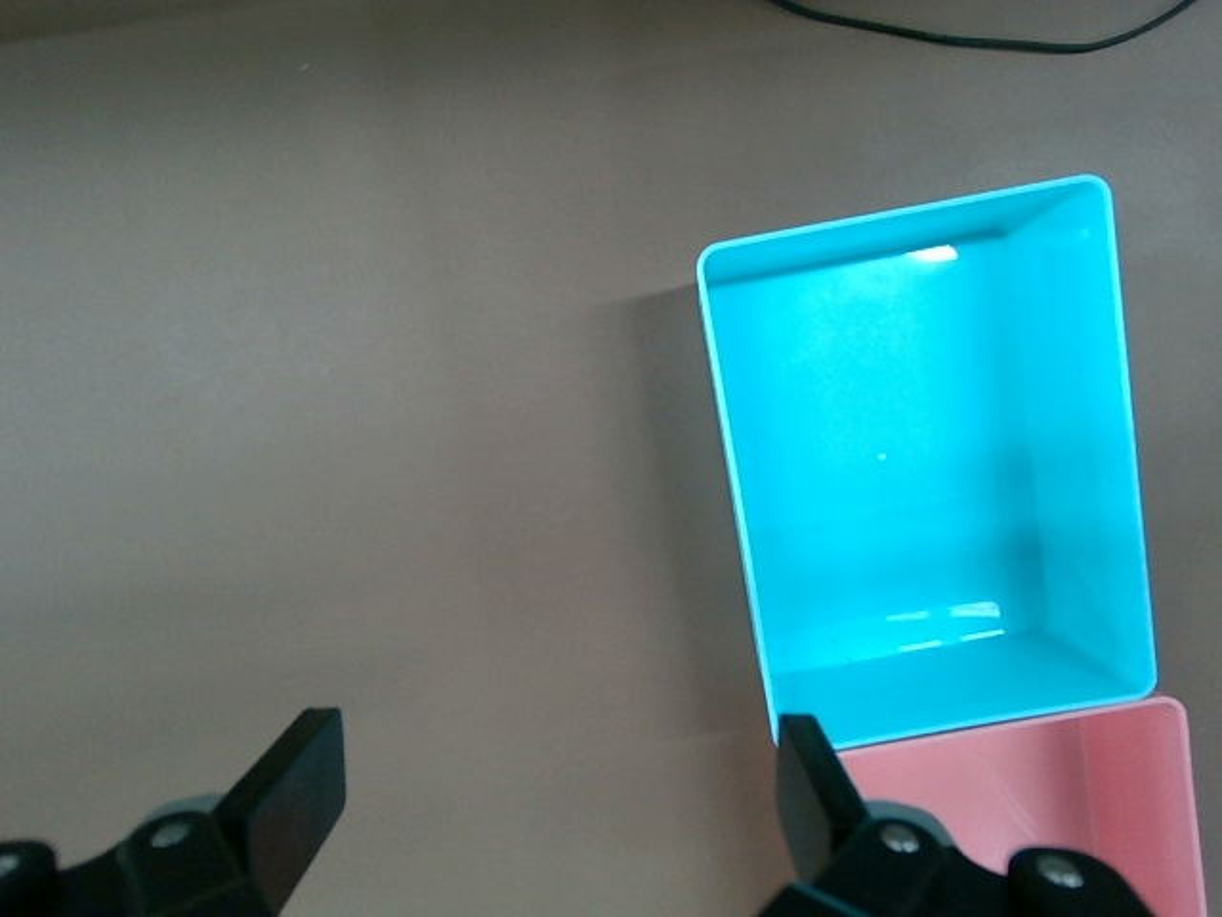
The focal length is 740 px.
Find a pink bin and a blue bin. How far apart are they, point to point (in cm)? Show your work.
Pink bin: pixel (1096, 782), depth ~ 55.7 cm
Blue bin: pixel (923, 371), depth ~ 54.2 cm
Offset across the image ~ 34.1 cm
Depth offset = 55.7 - 54.2 = 1.5 cm
Straight-line distance = sqrt(offset across the image**2 + depth offset**2) = sqrt(34.1**2 + 1.5**2) = 34.1 cm
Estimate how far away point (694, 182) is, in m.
0.53
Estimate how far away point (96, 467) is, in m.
0.55
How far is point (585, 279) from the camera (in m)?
0.53
